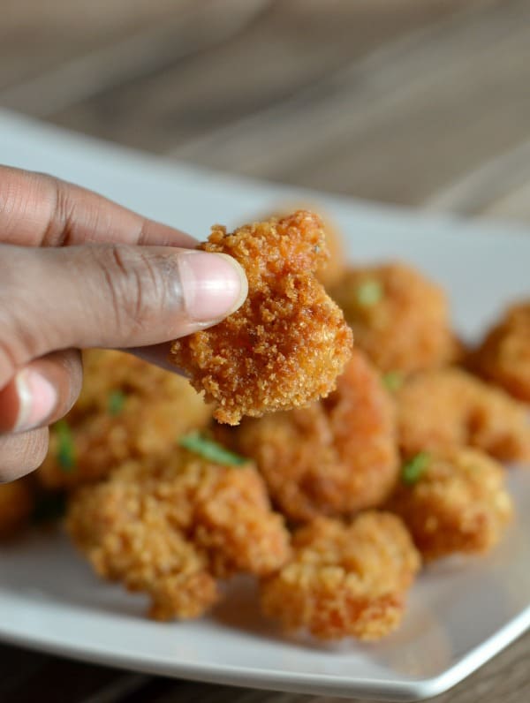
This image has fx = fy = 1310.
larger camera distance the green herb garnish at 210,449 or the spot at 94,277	green herb garnish at 210,449
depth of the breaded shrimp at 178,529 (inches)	11.8
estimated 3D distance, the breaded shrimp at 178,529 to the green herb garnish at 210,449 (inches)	0.9
